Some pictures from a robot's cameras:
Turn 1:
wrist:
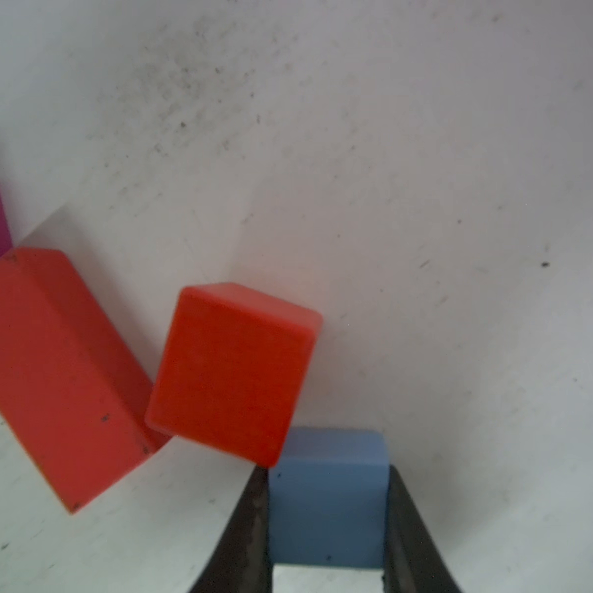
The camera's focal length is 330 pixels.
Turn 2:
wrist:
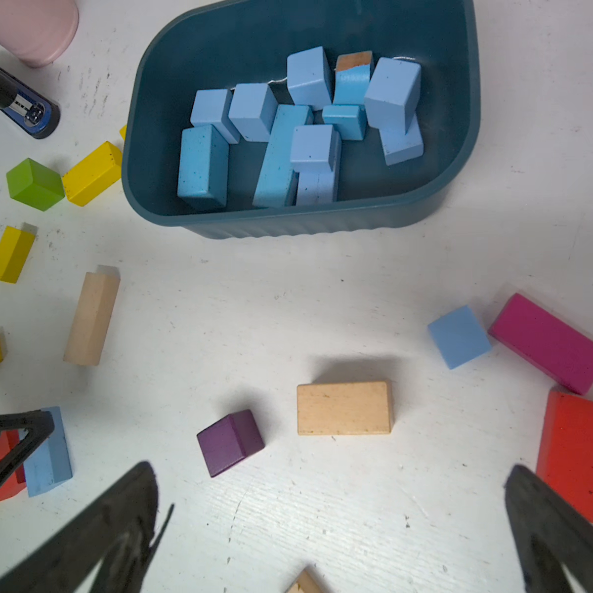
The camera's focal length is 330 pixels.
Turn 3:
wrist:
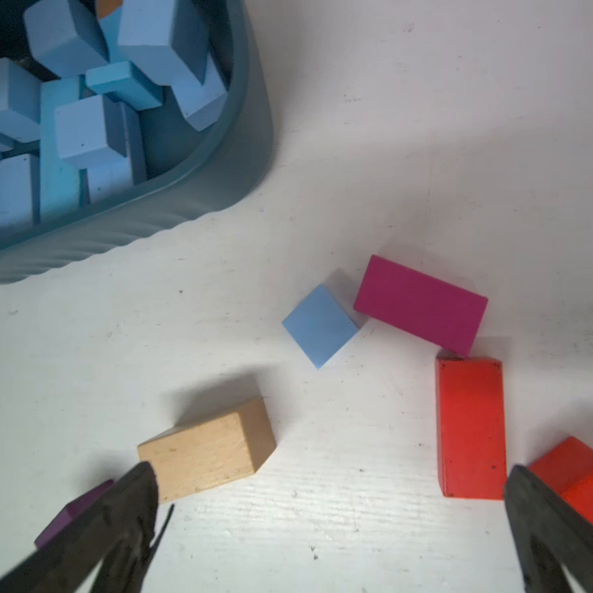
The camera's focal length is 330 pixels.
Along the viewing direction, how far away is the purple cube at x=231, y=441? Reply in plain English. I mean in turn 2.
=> From where the picture was taken, the purple cube at x=231, y=441 is about 22.2 centimeters away.
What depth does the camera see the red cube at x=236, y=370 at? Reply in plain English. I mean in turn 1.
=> The camera is separated from the red cube at x=236, y=370 by 7.3 centimeters.
